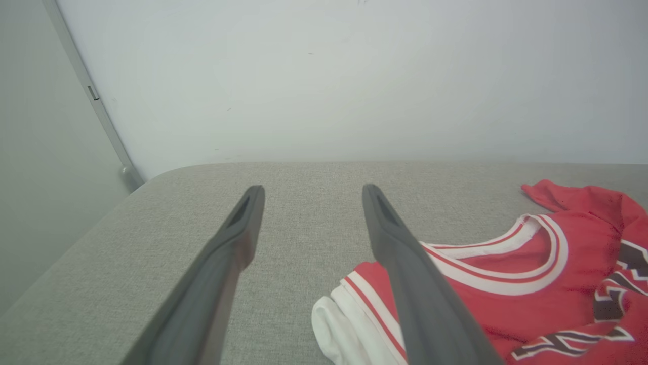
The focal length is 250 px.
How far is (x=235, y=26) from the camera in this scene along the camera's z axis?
514 mm

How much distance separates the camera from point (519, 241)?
0.252 metres

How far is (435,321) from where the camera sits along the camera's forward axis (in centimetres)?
5.4

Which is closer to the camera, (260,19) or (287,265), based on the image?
(287,265)

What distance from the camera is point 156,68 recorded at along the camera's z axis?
1.871 feet

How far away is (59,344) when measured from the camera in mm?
195

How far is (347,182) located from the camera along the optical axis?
1.243 ft

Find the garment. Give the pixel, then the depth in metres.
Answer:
[505,274], 0.218 metres

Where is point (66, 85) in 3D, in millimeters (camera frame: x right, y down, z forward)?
(-587, -204, 530)

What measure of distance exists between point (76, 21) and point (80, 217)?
45.4 centimetres

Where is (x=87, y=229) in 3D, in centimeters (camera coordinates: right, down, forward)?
(-58.0, 13.3, 58.1)

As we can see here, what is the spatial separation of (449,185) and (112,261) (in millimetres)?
440

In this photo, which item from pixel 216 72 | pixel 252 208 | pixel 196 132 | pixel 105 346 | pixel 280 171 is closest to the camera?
pixel 252 208

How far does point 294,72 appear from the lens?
0.554 metres

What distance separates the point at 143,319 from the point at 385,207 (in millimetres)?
247

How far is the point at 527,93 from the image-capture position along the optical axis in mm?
534

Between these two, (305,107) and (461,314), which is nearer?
(461,314)

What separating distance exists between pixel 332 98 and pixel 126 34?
488 mm
